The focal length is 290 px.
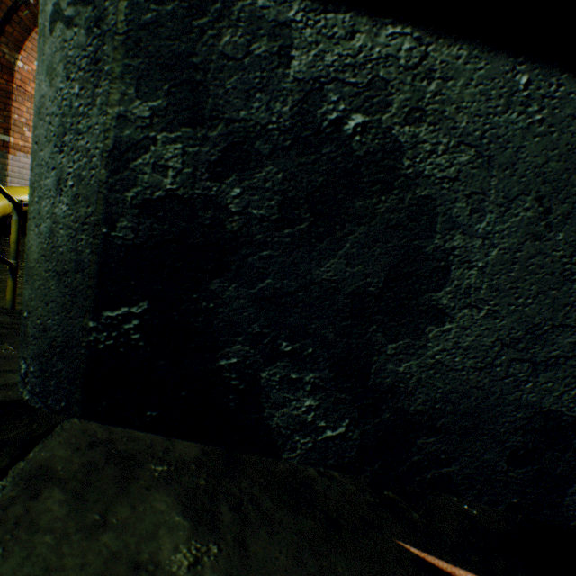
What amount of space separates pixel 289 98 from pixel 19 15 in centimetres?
678

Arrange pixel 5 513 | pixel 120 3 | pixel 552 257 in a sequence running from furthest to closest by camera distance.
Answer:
pixel 552 257
pixel 120 3
pixel 5 513

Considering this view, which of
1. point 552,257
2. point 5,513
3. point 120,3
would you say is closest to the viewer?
point 5,513

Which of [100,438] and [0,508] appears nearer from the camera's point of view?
[0,508]

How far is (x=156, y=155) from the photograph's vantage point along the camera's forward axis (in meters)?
0.54

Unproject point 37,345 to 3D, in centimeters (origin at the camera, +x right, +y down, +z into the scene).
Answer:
(-54, 12, 62)

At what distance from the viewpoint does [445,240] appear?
0.58 meters

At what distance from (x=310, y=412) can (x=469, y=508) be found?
44cm

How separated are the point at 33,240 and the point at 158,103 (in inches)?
14.9

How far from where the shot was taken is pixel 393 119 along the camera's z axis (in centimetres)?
53

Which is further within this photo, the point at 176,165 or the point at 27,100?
the point at 27,100

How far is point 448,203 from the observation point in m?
0.56

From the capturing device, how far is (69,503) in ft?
1.56

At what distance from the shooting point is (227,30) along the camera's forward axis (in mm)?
494

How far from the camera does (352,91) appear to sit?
0.52m

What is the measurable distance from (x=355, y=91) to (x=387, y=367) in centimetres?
55

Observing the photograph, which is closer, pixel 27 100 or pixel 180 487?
pixel 180 487

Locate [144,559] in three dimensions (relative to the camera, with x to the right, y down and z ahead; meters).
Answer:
(-0.21, 0.40, 0.43)

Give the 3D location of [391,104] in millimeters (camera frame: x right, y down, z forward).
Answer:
(187, -333, 523)

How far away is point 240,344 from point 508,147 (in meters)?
0.65

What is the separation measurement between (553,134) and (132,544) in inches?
39.6

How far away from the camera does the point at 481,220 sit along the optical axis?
0.57 metres

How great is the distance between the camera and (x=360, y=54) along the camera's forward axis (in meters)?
0.50
